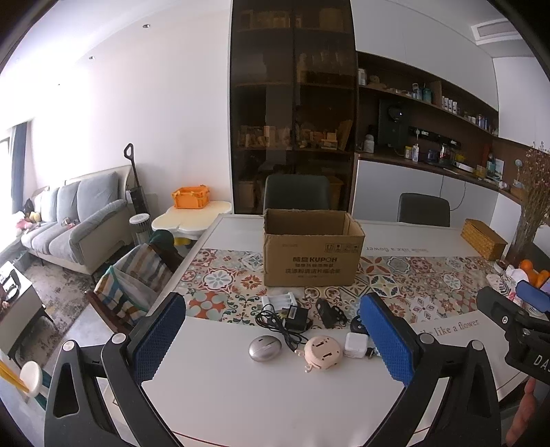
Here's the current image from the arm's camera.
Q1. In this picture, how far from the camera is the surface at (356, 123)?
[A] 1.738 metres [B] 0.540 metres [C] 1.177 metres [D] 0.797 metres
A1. [C]

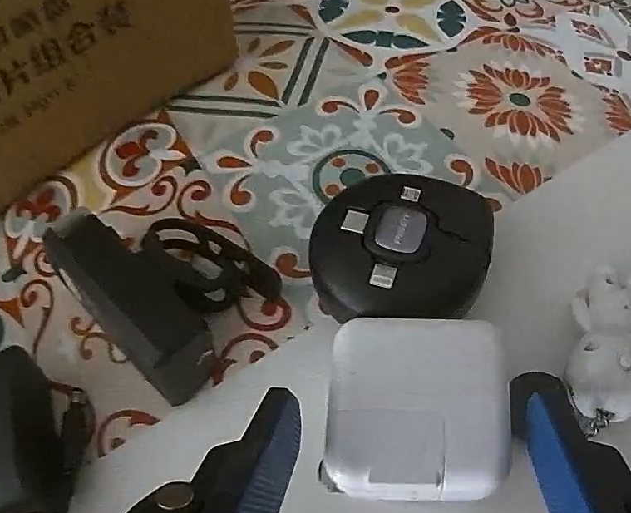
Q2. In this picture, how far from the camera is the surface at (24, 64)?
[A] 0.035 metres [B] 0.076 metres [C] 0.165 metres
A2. [C]

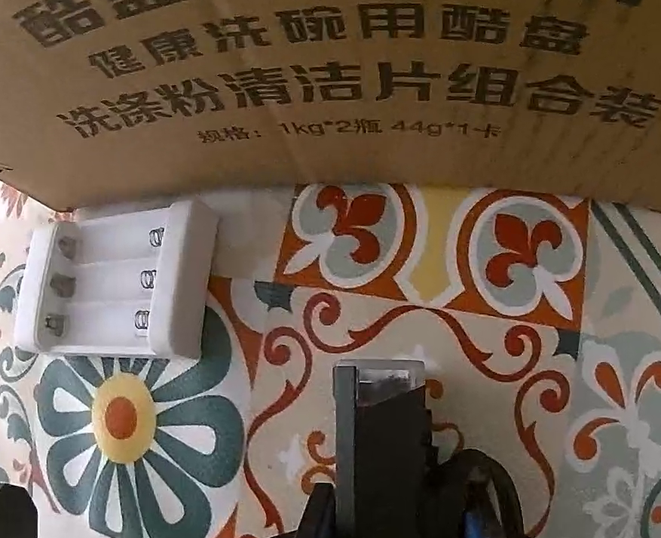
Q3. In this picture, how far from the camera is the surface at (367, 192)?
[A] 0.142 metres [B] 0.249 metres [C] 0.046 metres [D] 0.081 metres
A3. [A]

